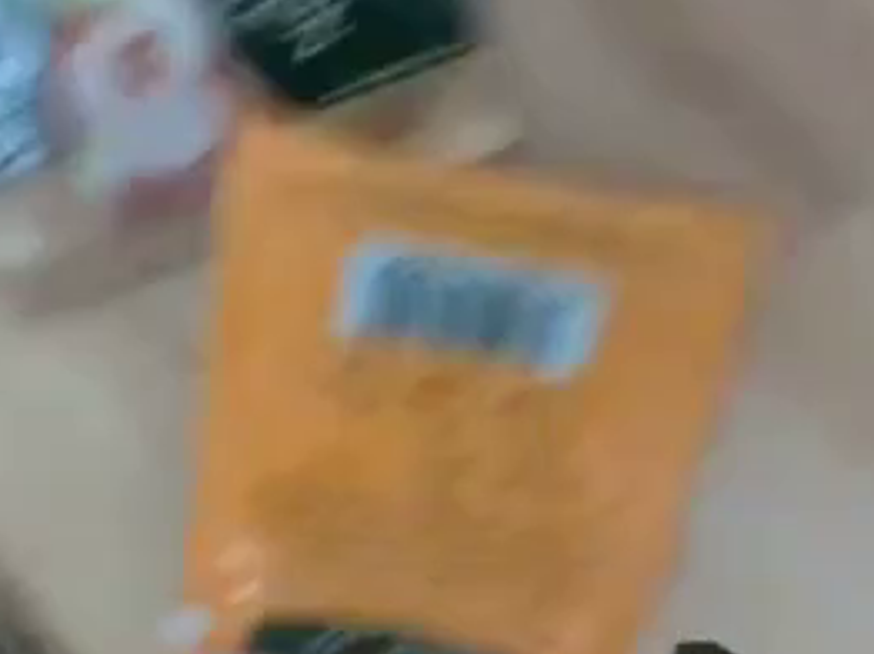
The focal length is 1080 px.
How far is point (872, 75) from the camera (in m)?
0.123
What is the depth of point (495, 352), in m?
0.139
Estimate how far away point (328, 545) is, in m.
0.153
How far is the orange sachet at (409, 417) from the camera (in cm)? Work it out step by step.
Actual size ≈ 6.6 cm
Edge pixels: (208, 381), (694, 470)
Apparent size = √((694 - 208)² + (470 - 381)²) = 494 px
Distance from the camera = focal length × actual size / apparent size = 1080 × 6.6 / 494 = 14.4 cm
